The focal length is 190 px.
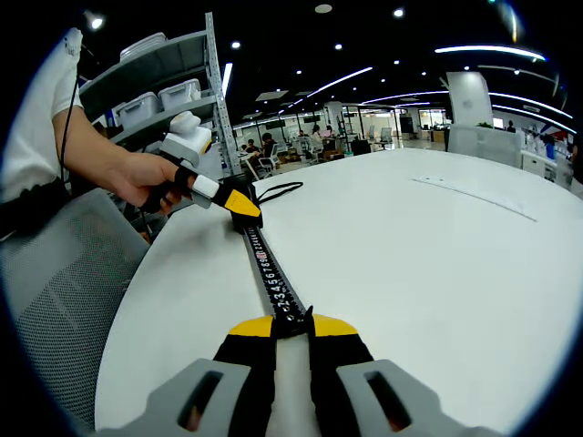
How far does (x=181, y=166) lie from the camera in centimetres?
22.1

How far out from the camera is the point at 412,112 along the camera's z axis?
506.1 cm

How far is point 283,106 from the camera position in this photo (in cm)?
533.4

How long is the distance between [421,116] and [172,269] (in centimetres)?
770.3

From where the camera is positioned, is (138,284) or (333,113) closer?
(138,284)

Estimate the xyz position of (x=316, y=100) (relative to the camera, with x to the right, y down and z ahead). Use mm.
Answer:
(720, -4145, 5396)

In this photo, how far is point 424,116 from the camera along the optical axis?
15.846 ft

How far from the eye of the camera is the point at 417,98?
4597 mm

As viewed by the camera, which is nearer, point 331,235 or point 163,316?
point 163,316

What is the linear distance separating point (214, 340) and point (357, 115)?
22.359 feet

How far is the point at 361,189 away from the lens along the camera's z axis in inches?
14.15

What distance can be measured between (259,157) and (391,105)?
5.117m

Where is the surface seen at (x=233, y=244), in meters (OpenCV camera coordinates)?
(-0.085, 0.027, 0.259)

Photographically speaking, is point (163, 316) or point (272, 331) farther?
point (163, 316)

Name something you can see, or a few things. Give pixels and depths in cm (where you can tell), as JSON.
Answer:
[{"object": "grey mesh chair", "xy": [64, 300]}, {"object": "blade", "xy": [271, 273], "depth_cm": 16.8}]

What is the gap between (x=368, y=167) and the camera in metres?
0.546

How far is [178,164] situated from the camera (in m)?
0.222

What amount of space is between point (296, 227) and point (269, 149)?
4.327 metres
